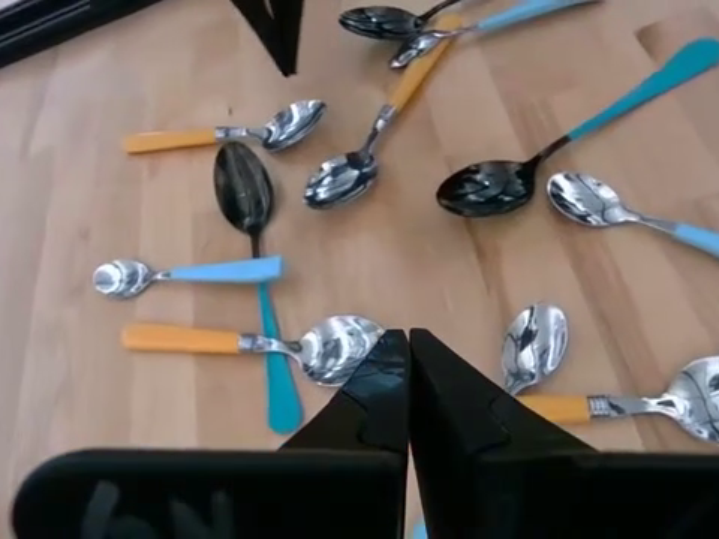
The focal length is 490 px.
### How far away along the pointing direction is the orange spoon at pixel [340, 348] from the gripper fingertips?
About 13.7 cm

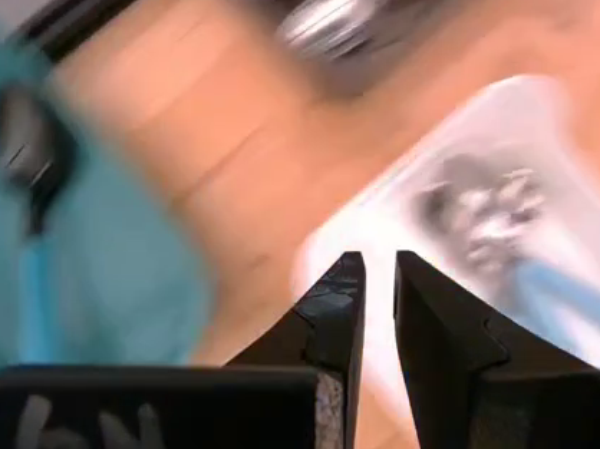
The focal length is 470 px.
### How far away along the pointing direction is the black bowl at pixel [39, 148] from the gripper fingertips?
About 15.6 cm

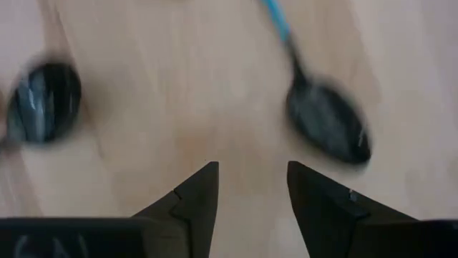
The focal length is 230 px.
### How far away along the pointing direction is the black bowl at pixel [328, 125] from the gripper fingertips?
About 2.7 cm

